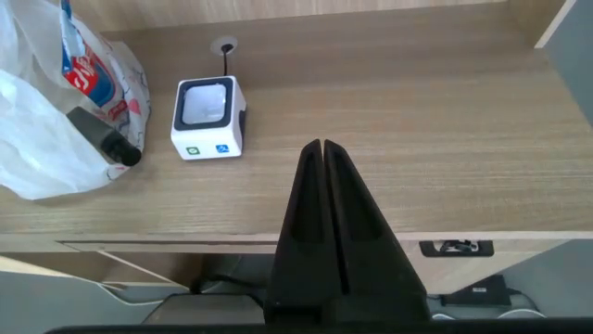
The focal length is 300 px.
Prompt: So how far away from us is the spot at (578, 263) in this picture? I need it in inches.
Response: 40.6 inches

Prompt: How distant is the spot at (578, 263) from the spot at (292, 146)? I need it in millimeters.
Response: 1187 millimeters

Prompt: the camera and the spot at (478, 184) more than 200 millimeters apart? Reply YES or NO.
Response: YES

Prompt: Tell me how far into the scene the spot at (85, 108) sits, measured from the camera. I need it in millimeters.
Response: 540 millimeters

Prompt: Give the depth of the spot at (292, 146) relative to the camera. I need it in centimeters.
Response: 46.3 centimeters

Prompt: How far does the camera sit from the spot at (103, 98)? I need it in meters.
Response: 0.507 meters

